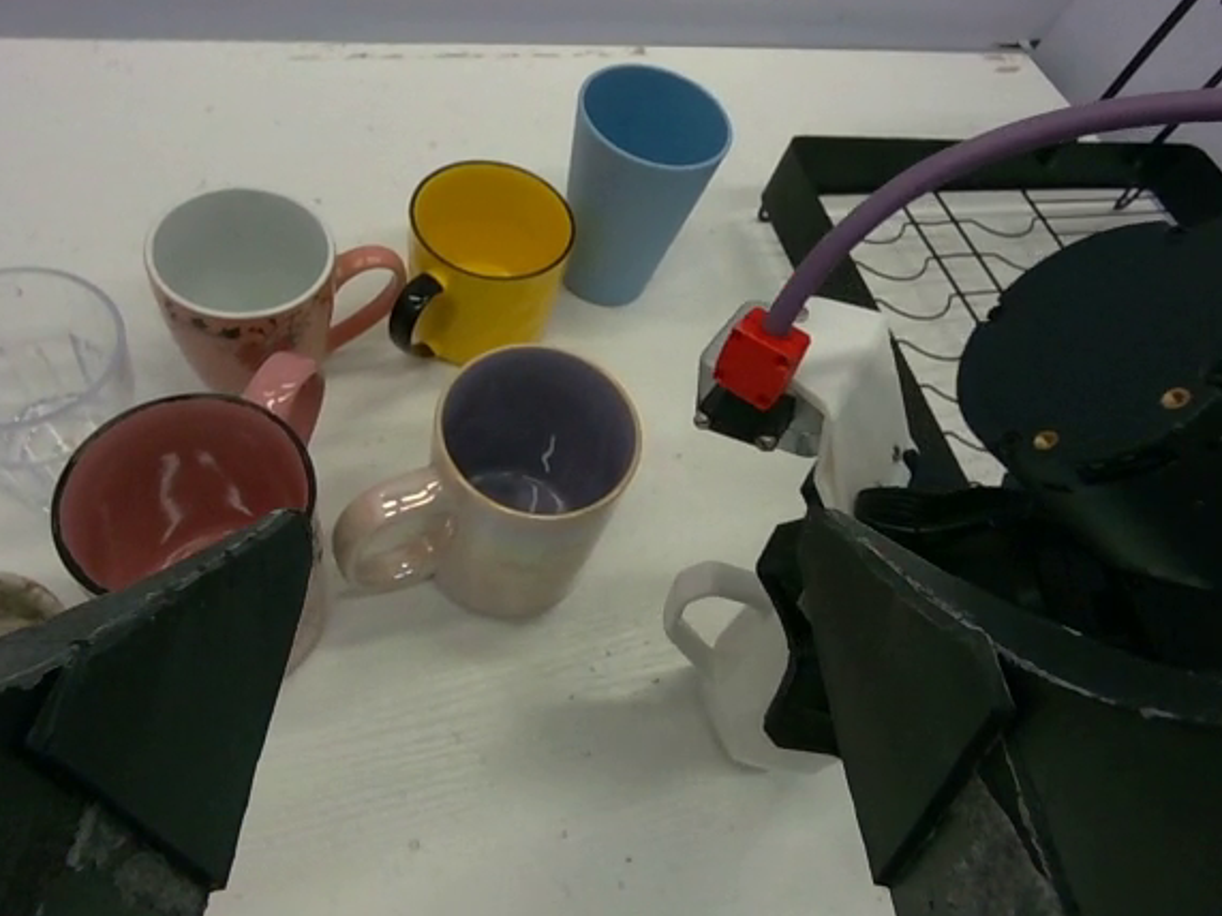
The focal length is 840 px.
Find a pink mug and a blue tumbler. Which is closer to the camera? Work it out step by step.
Pink mug: at (185, 469), depth: about 31.5 cm
Blue tumbler: at (651, 133), depth: about 49.8 cm
Comparison: 31.5 < 49.8
Answer: pink mug
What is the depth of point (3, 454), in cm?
33.9
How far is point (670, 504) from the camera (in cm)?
47.3
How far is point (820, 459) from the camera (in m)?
0.242
